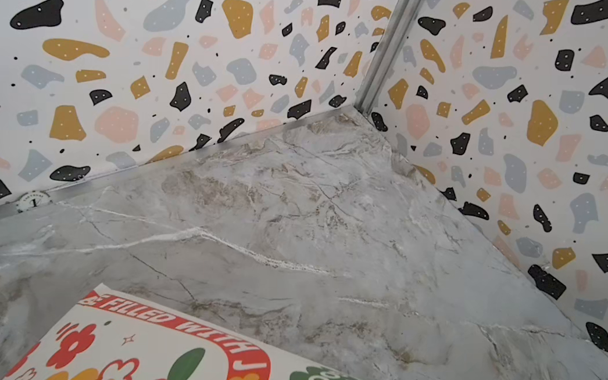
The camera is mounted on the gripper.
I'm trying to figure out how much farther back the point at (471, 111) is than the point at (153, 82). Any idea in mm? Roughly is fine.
200 millimetres

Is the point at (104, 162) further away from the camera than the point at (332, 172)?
nope

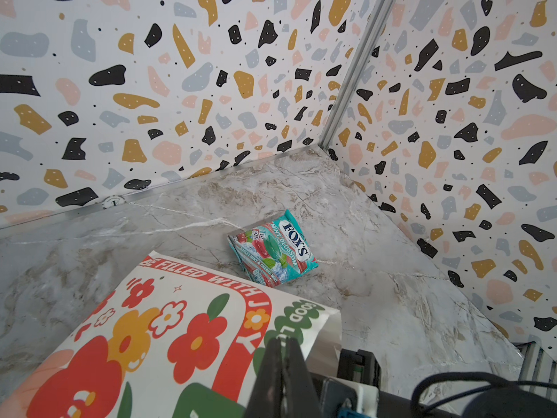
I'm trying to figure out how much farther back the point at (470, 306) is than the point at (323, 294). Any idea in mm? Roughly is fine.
78 millimetres

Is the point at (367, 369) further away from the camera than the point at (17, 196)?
nope

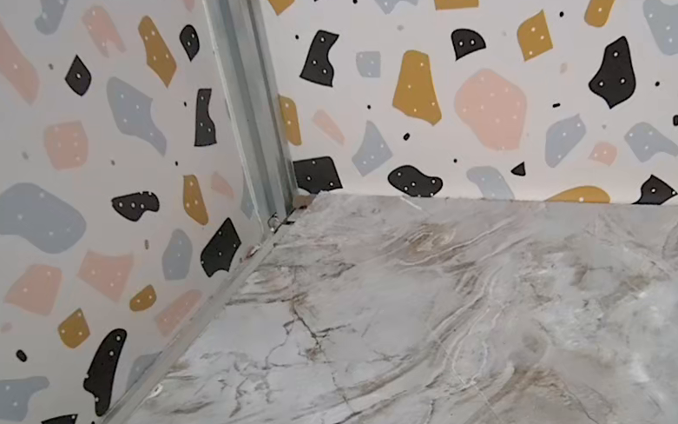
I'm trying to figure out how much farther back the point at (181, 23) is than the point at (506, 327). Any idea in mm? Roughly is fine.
160 millimetres

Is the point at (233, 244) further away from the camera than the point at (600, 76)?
yep

